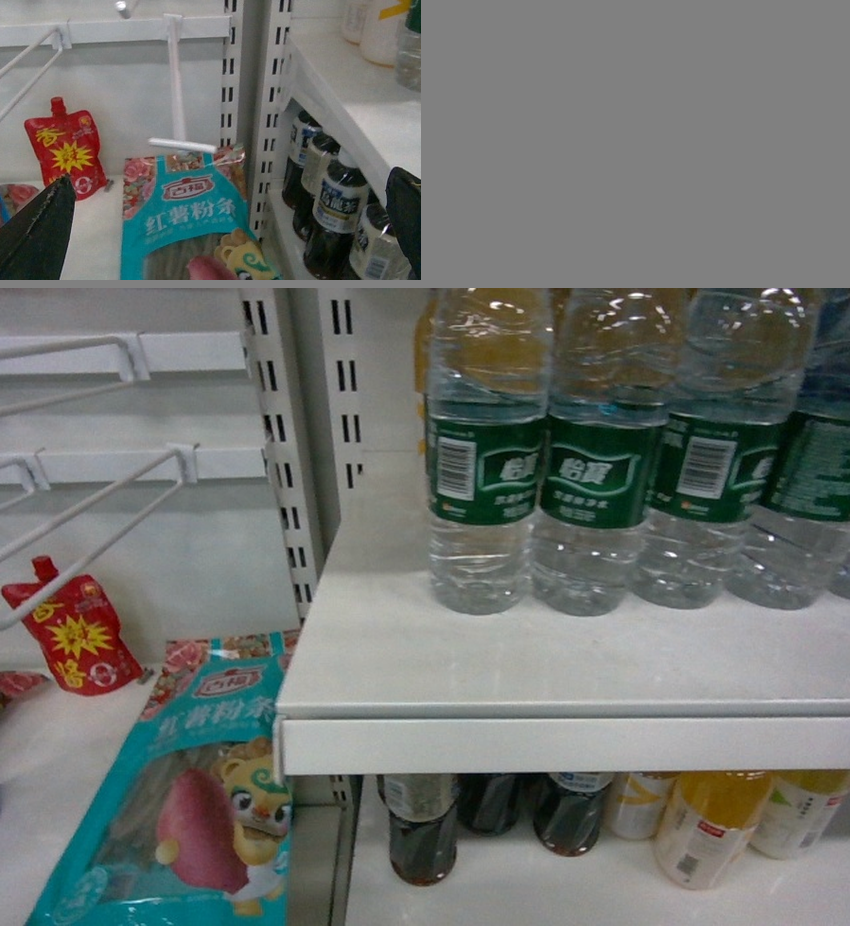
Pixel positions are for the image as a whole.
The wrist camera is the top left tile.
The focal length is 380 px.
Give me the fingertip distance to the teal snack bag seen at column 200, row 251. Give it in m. Estimated at 0.377m.
